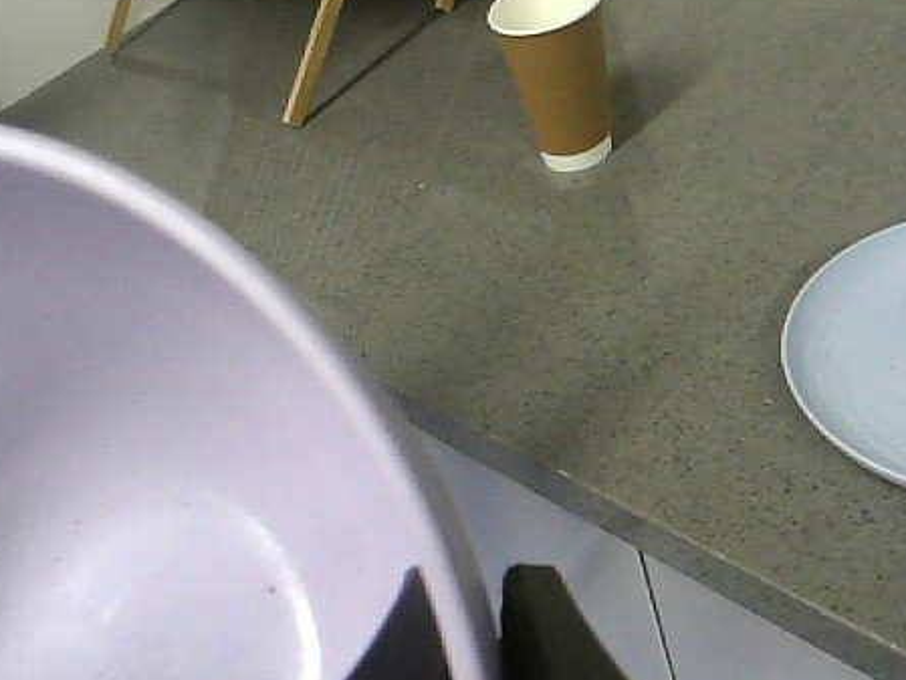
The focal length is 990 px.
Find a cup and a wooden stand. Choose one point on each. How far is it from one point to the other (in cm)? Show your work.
Cup: pixel (557, 69), depth ≈ 74.3 cm
Wooden stand: pixel (331, 3), depth ≈ 97.7 cm
Gap across the image ≈ 24.8 cm
Depth gap = 97.7 - 74.3 = 23.4 cm
Straight-line distance = √(gap across the image² + depth gap²) = √(24.8² + 23.4²) = 34.1 cm
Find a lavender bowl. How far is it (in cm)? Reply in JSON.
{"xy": [103, 541], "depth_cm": 16.3}
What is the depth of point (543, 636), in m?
0.096
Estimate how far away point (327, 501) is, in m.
0.146
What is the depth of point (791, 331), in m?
0.590
